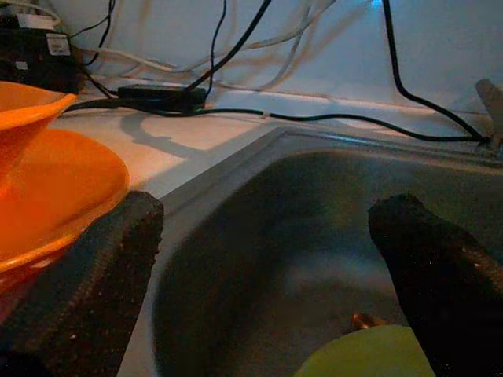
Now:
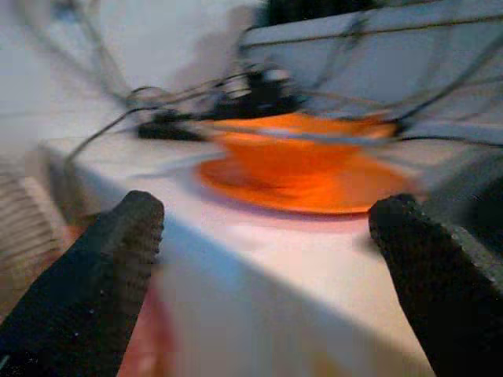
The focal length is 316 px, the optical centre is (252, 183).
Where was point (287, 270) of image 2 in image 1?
out of view
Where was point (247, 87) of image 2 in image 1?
out of view
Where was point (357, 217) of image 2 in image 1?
out of view
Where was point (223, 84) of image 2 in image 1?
out of view
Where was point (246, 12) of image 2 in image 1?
out of view
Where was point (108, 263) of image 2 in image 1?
on the gripper
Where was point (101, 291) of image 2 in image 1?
on the gripper
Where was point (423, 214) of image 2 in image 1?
on the gripper
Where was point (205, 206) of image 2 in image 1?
out of view
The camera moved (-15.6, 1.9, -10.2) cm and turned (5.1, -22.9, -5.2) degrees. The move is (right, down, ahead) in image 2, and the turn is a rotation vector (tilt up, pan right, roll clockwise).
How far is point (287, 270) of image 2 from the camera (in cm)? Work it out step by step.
In image 1: out of view, so can't triangulate
Estimated depth ~ 20.0 cm
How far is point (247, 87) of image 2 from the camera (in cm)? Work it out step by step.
In image 1: out of view, so can't triangulate
Estimated depth ~ 73.4 cm
